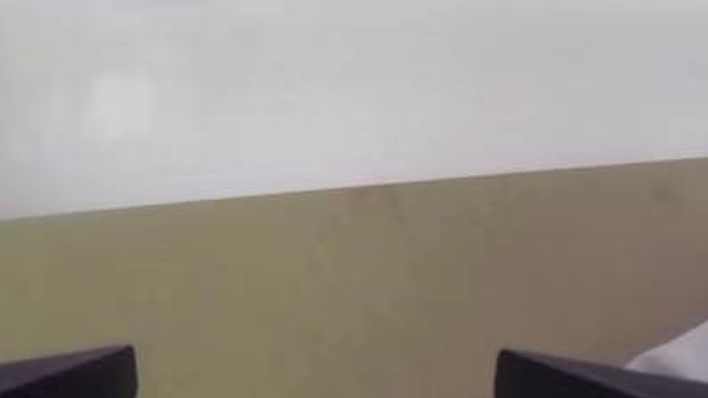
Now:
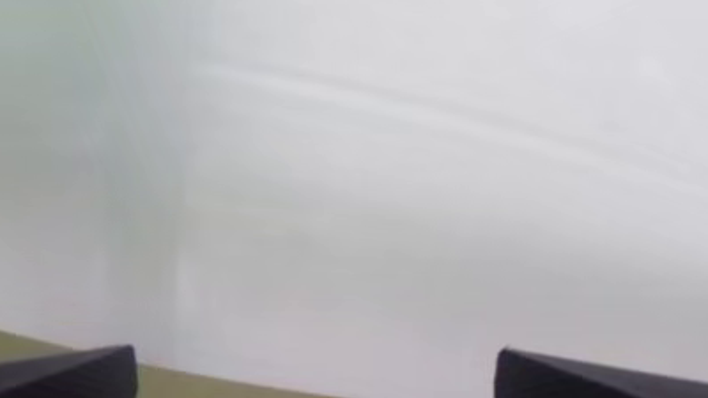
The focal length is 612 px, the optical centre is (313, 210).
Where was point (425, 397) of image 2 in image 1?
[302, 175]
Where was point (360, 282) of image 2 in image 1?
[163, 59]
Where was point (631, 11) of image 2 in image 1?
out of view
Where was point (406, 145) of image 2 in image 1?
out of view
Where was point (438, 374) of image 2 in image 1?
[305, 146]
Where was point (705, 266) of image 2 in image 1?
out of view
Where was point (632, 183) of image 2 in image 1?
out of view
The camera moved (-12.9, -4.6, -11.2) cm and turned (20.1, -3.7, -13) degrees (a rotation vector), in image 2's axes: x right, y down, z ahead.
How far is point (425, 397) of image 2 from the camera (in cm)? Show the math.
Match in image 1: (302, 175)
Lens distortion: too large to triangulate
Depth ≈ 73.2 cm
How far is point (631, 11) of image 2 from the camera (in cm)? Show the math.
Match in image 1: out of view, so can't triangulate
Depth ≈ 43.7 cm
